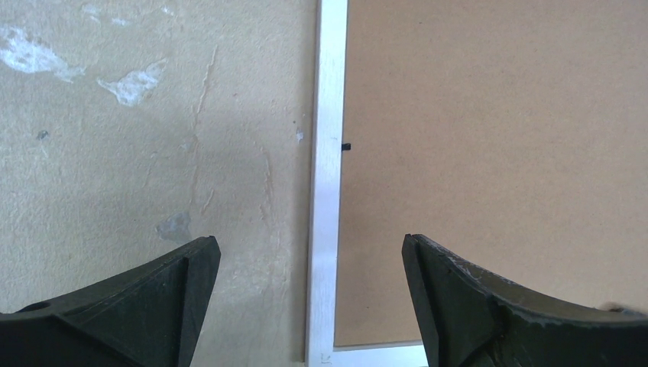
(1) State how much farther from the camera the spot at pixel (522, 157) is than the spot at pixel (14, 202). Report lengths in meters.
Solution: Approx. 0.111 m
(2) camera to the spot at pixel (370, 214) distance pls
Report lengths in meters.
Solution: Approx. 0.209 m
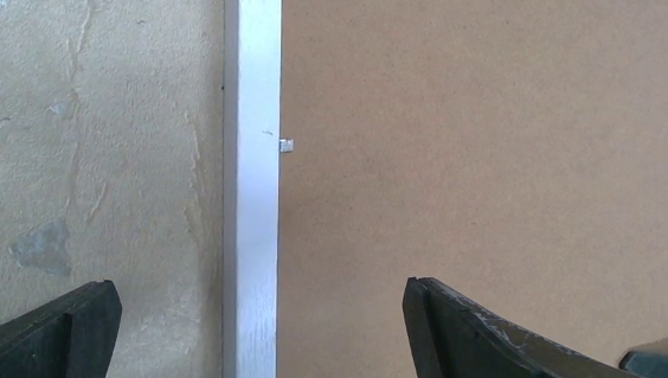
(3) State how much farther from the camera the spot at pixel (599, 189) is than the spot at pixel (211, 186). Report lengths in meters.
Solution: Approx. 0.132 m
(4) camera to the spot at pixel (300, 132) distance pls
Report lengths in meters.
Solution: Approx. 0.187 m
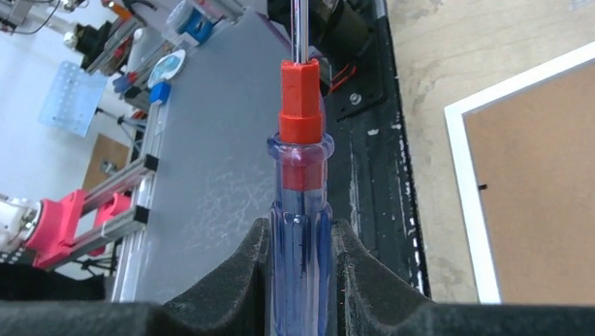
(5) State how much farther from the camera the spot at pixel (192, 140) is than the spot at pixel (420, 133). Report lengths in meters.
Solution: Approx. 0.322 m
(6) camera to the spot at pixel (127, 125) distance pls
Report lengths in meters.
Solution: Approx. 2.880 m
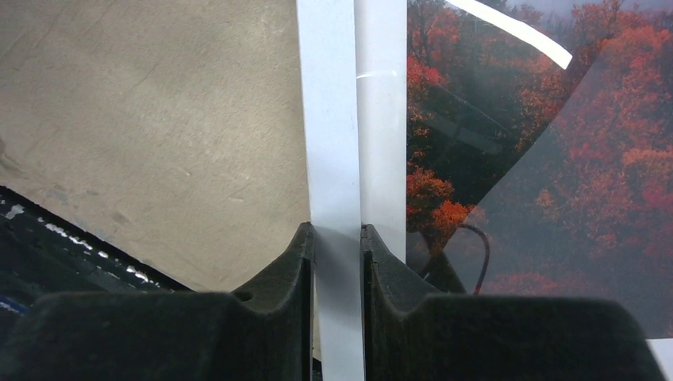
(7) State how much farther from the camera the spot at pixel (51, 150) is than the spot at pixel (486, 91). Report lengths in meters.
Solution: Approx. 0.032 m
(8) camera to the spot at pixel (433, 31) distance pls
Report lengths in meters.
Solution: Approx. 0.142 m
